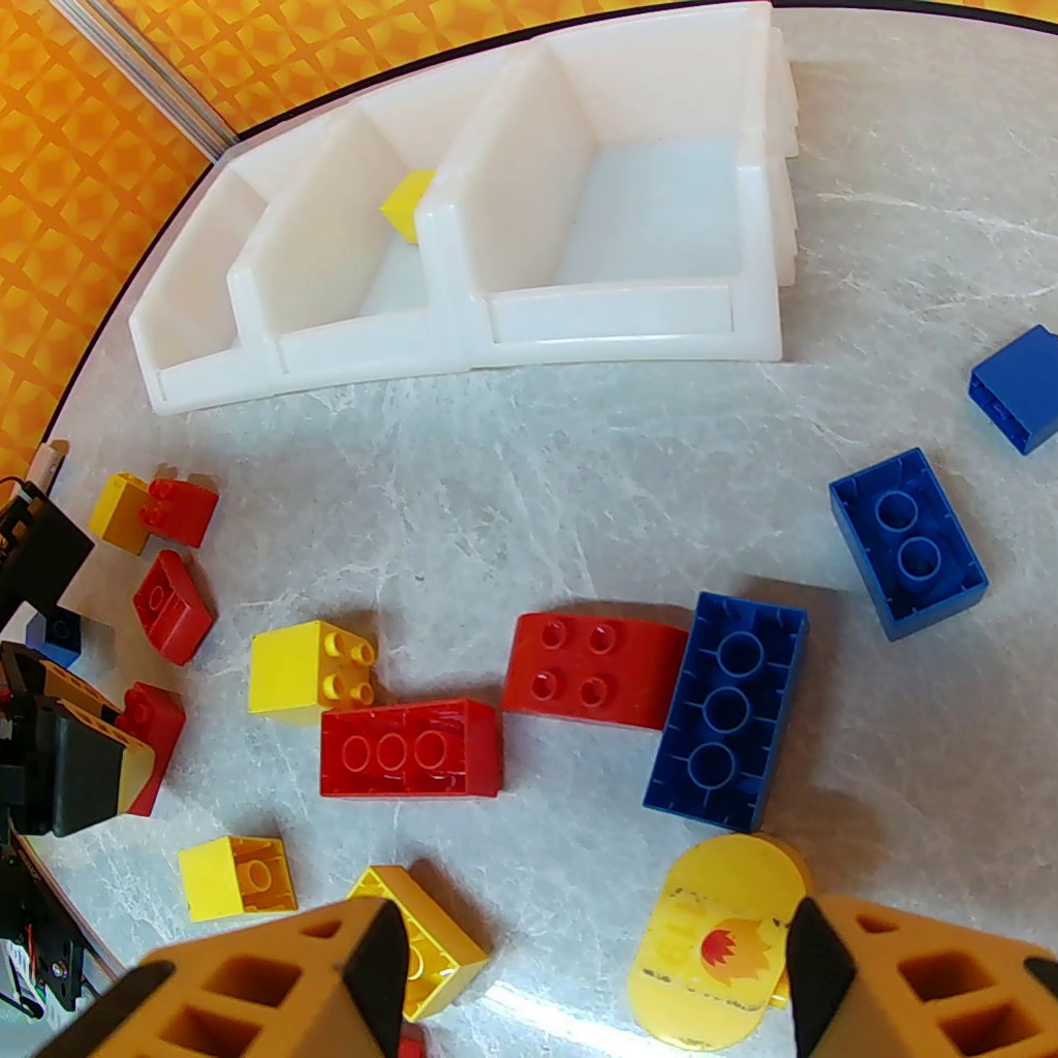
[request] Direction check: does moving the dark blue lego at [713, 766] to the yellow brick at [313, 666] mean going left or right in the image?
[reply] Left.
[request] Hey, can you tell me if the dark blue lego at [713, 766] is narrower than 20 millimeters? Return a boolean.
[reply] False
